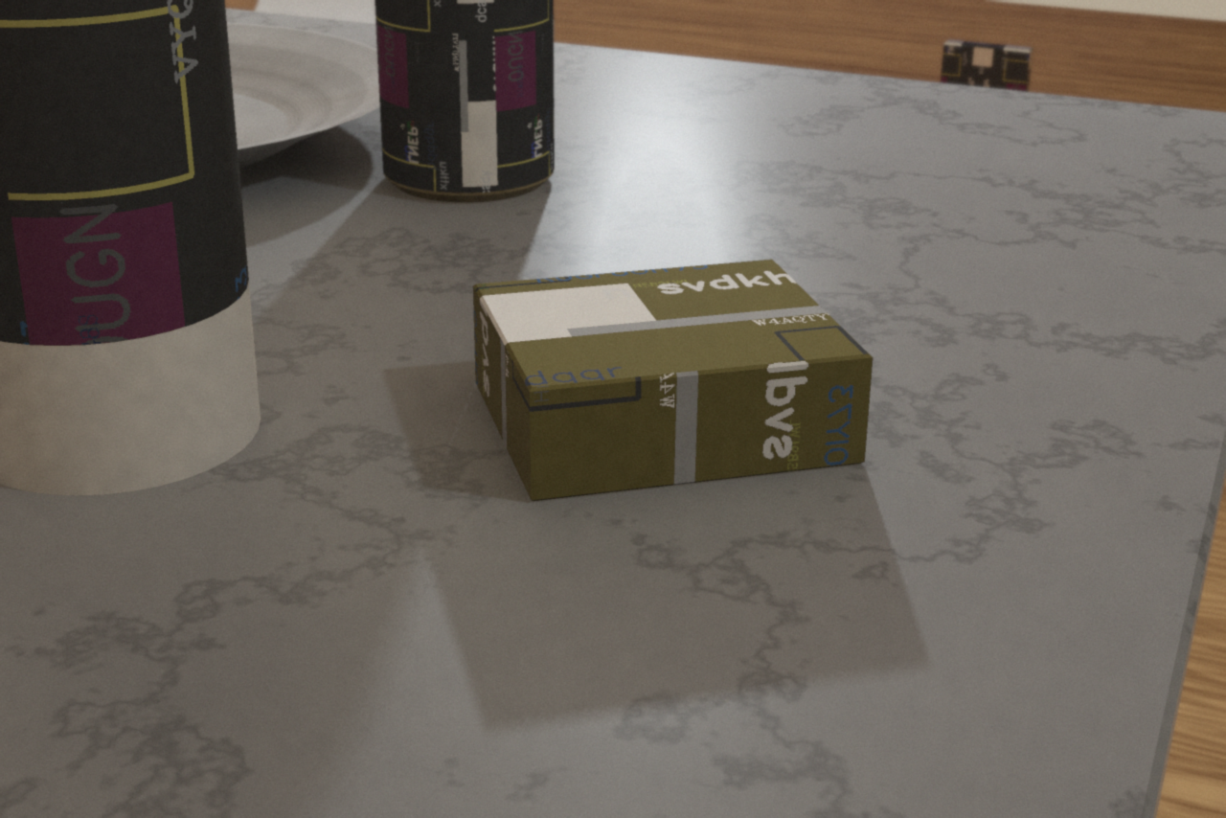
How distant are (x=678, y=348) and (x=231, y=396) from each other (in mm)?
115

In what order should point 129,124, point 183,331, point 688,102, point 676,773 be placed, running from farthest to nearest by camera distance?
1. point 688,102
2. point 183,331
3. point 129,124
4. point 676,773

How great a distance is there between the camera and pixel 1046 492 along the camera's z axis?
0.427 meters

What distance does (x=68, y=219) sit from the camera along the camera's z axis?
39.2 centimetres

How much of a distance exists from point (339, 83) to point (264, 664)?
0.434 m

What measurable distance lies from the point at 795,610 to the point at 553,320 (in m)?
0.113

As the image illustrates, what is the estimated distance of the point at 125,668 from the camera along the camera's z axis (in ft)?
1.156

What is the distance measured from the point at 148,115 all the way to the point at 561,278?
0.128m

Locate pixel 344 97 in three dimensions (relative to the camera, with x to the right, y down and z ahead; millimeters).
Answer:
(-114, -132, 721)

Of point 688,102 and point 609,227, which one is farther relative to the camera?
point 688,102

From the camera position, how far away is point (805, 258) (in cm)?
58.3

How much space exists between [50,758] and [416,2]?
1.152 ft

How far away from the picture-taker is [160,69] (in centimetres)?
39.0

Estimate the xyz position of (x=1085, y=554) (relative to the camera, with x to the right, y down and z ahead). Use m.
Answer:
(0.110, 0.034, 0.399)

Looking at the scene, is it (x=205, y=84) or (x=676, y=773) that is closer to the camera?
(x=676, y=773)

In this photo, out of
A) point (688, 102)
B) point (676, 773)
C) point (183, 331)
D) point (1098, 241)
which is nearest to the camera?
point (676, 773)

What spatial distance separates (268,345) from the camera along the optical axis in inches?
20.04

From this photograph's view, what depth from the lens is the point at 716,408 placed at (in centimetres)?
42.2

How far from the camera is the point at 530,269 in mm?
570

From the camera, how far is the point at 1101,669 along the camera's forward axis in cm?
35.5

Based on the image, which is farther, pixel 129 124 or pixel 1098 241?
pixel 1098 241

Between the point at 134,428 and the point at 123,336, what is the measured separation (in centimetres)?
2.4

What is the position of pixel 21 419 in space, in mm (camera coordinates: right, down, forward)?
(-143, 2, 414)
